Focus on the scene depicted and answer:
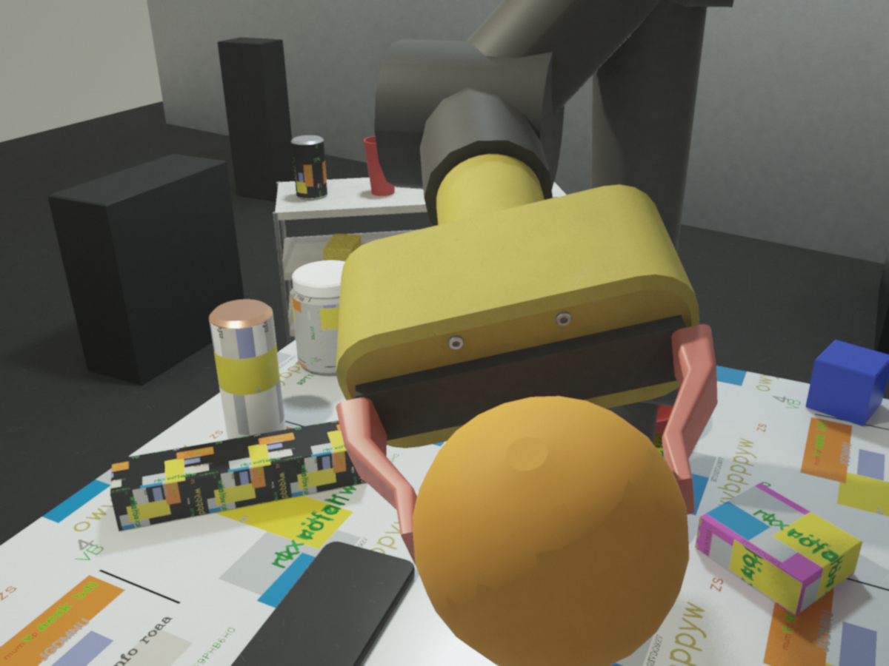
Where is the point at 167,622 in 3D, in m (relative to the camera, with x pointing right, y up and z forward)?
(-0.191, -0.199, 0.576)

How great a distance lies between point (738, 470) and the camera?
726 mm

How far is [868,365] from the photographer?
30.69 inches

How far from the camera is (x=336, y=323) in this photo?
33.68 inches

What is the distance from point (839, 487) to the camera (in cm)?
70.3

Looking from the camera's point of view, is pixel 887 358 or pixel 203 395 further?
pixel 203 395

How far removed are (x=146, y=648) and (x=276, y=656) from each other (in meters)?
0.092

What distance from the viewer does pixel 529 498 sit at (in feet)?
0.633

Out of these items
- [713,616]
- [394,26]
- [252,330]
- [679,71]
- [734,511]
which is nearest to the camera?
[679,71]

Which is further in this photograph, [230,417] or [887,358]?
[887,358]

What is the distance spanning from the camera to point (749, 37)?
3.169 m

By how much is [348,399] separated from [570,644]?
0.117 metres

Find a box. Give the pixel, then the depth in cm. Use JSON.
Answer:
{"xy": [229, 474], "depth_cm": 67.1}

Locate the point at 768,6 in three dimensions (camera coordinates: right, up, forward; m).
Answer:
(1.193, 1.204, 3.089)

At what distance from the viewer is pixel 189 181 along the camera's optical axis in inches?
95.37

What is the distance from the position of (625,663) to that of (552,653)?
0.385 meters

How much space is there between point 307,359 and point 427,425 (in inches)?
24.30

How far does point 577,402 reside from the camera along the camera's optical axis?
0.720ft
